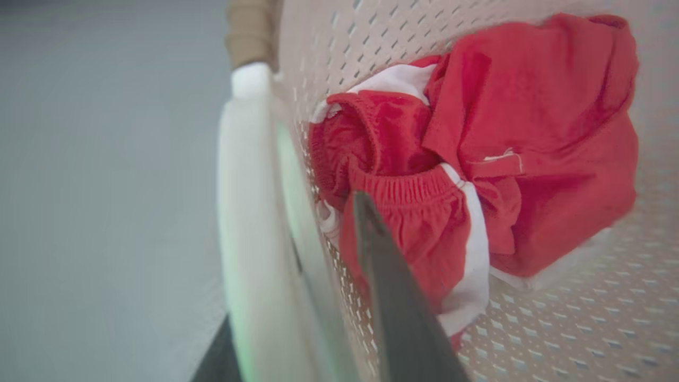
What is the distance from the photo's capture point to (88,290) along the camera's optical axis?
0.656 feet

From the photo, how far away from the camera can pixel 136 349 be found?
0.204 m

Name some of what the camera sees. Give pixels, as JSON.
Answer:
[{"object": "white loop handle", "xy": [249, 211]}]

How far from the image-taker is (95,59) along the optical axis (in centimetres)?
20.6

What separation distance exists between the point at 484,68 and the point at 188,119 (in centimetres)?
23.3

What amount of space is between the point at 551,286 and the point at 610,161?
10.3 cm

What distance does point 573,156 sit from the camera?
181 mm

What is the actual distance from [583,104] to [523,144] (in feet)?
0.187

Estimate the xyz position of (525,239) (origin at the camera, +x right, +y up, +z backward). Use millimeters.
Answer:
(132, -41, -182)

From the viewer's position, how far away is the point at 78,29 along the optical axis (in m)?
0.204

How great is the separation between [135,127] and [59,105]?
0.064 metres

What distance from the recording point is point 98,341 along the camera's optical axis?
20.0 cm

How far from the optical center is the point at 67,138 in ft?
0.659

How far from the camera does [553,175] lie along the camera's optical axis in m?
0.181

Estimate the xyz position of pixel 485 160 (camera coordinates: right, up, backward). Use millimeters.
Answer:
(98, 15, -175)
